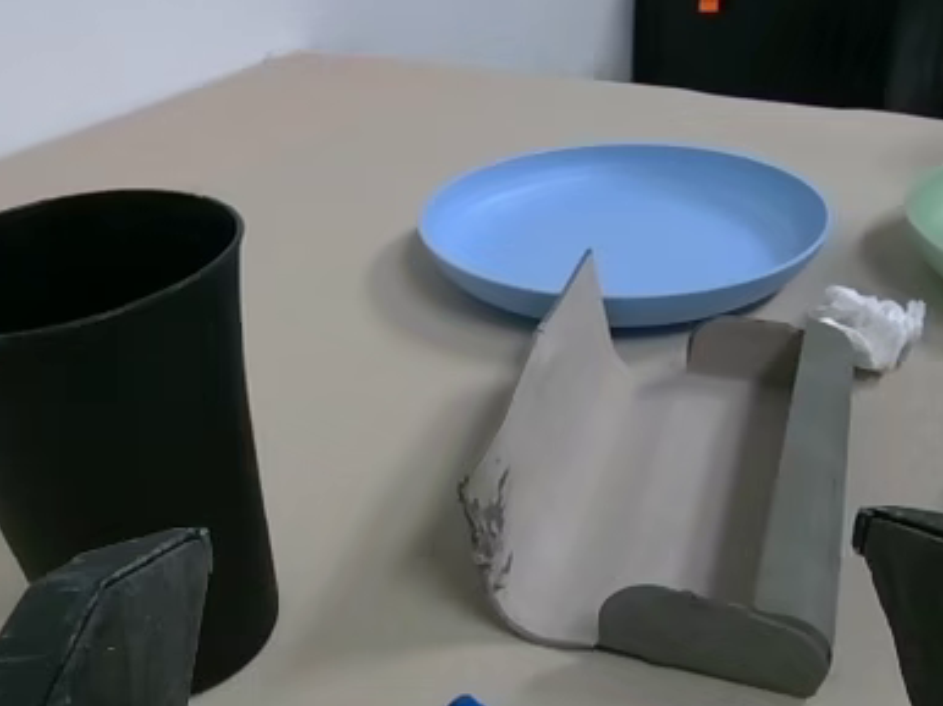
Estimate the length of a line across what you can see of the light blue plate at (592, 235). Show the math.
Physical size ≈ 18.7 cm
Opposite edges: (421, 235), (824, 235)
Size in pixels = 824 - 421 = 403 px
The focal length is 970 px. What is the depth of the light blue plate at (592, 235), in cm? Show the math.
Distance = focal length · physical size / size in pixels = 970 · 18.7 / 403 = 45.0 cm
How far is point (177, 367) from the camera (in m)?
0.214
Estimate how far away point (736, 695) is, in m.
0.258
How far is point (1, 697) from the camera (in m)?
0.065
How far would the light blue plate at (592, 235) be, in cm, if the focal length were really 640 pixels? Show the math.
Distance = focal length · physical size / size in pixels = 640 · 18.7 / 403 = 29.7 cm
